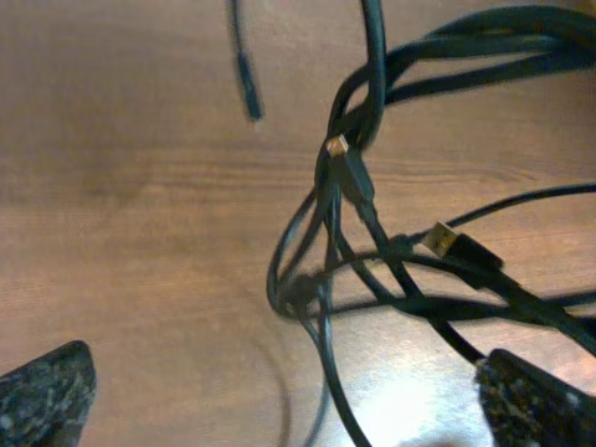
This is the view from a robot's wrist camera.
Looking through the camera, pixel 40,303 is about 27.4 centimetres away.
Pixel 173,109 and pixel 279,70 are 12.7 centimetres apart.
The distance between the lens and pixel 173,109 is 36.1 centimetres.
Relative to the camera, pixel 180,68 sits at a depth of 37.9 centimetres.
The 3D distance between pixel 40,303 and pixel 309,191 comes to 23.5 centimetres.
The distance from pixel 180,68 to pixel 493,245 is 38.4 centimetres.
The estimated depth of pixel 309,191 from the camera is 38.6 centimetres.
